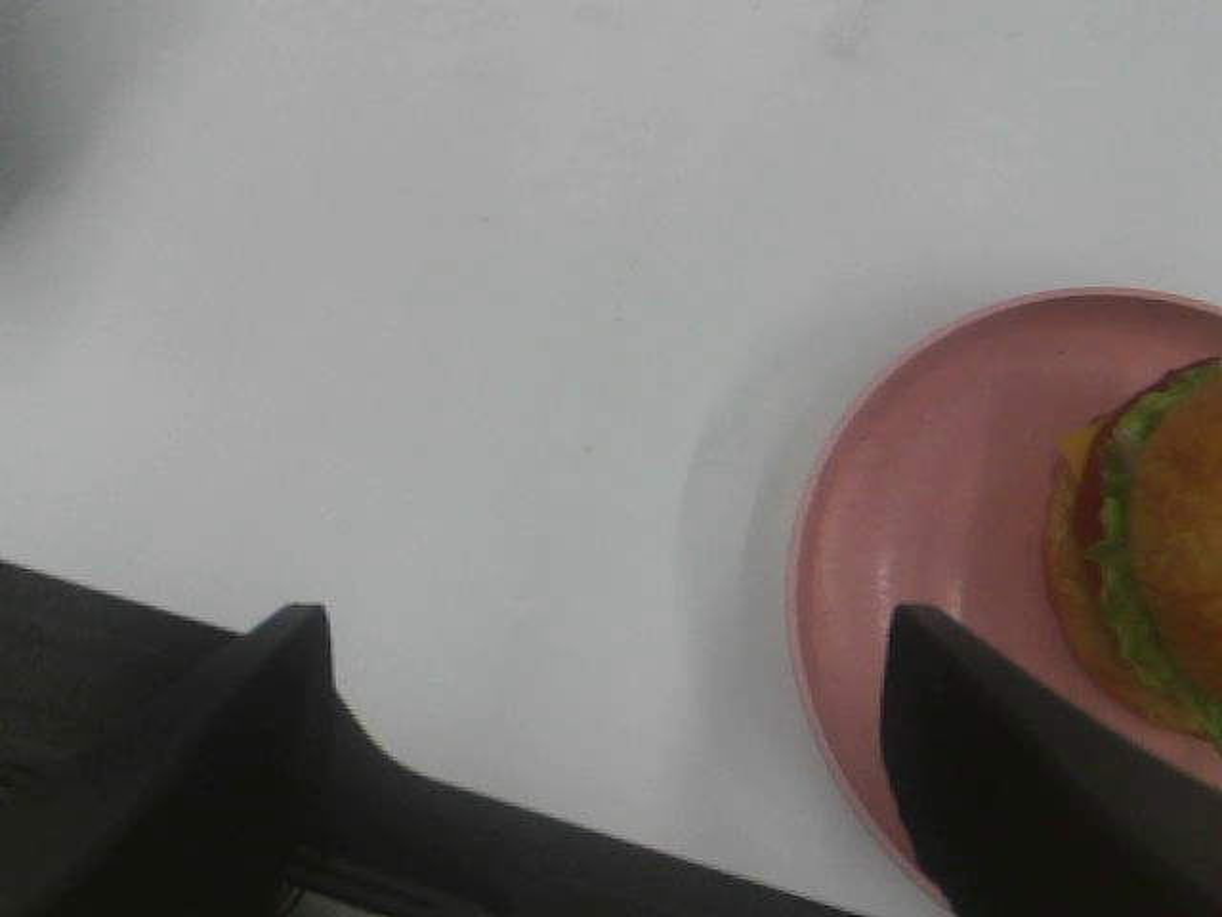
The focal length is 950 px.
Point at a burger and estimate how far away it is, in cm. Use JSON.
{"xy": [1135, 511], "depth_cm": 27.3}
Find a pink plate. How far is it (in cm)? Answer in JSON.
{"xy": [927, 495], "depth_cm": 32.1}
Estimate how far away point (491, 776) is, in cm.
30.2
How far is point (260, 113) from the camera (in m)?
0.37
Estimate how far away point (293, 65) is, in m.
0.38
